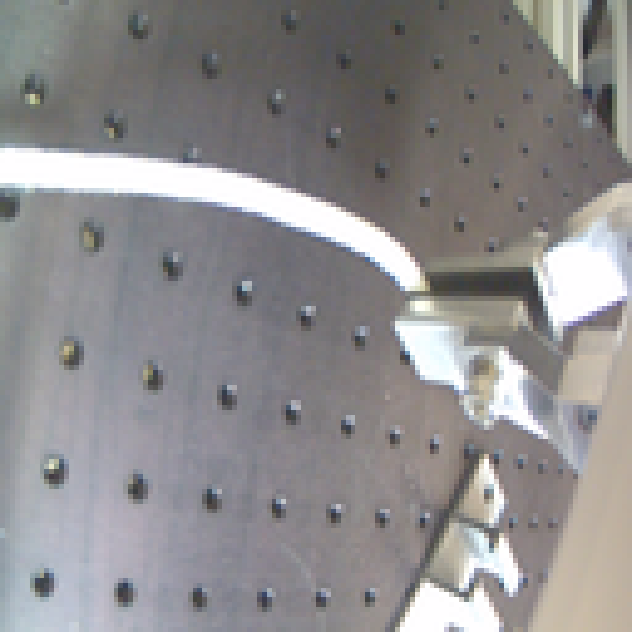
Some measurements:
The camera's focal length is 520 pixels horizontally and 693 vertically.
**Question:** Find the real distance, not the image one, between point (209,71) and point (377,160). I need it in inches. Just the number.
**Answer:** 2.7

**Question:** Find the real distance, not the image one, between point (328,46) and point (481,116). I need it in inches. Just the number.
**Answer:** 3.6

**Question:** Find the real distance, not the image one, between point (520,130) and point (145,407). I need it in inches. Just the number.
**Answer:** 8.3

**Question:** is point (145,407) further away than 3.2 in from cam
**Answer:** Yes.

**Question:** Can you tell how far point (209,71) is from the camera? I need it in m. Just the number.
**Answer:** 0.150

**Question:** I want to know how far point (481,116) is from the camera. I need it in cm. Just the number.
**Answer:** 22.8

